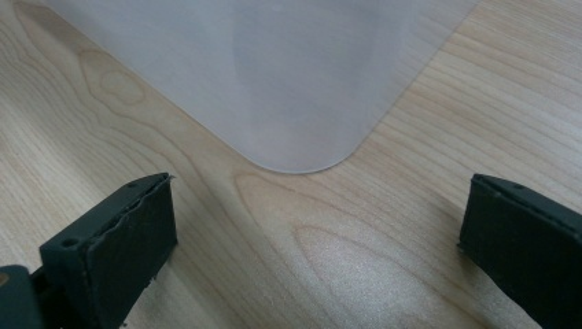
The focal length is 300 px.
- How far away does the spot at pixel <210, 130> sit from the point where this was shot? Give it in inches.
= 4.5
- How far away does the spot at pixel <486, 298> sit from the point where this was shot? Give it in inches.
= 3.5
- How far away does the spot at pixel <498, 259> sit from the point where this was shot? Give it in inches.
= 2.8
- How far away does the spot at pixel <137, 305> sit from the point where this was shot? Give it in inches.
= 3.4
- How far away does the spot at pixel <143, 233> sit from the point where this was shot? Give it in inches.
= 2.7
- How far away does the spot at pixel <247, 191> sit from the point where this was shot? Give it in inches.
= 4.1
